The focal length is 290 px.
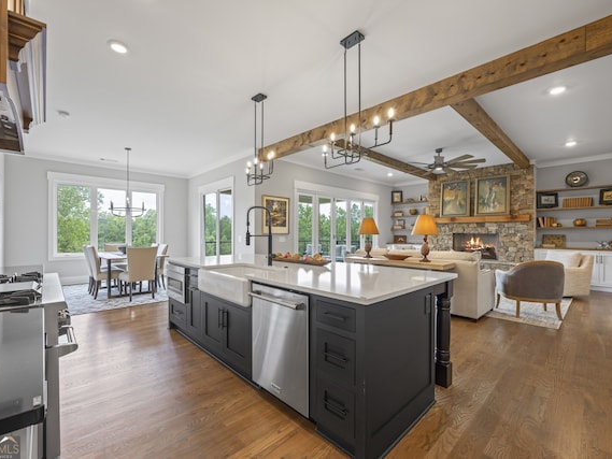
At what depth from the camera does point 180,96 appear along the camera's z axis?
335 centimetres

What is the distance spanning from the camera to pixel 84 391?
2121mm

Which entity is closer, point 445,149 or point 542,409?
point 542,409

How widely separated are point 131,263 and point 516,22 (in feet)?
18.0

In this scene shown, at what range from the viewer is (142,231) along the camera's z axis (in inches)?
281

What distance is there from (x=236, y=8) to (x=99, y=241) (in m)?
6.48

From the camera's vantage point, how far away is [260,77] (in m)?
2.97

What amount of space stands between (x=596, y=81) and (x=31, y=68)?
4.73 meters

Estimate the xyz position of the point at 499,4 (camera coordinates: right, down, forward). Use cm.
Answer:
(135, -157, 206)

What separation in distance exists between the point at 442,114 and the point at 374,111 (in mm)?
1119

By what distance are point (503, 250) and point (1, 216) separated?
34.3ft

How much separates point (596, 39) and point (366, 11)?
5.67ft

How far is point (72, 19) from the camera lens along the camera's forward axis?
2.10 metres

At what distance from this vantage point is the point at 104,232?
6.59 m

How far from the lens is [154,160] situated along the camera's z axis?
249 inches

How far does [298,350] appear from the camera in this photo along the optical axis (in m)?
1.80

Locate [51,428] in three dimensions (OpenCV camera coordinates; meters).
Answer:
(-1.30, 1.01, 1.42)

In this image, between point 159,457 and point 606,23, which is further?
point 606,23

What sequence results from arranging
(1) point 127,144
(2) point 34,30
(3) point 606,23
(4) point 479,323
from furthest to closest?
(1) point 127,144 → (4) point 479,323 → (3) point 606,23 → (2) point 34,30

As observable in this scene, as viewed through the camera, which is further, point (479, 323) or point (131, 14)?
point (479, 323)

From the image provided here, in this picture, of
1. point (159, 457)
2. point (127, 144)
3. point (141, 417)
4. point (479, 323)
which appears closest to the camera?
point (159, 457)

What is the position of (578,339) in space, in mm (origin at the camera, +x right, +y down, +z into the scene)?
(3021, 1220, 3318)

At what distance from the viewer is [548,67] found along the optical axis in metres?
2.46
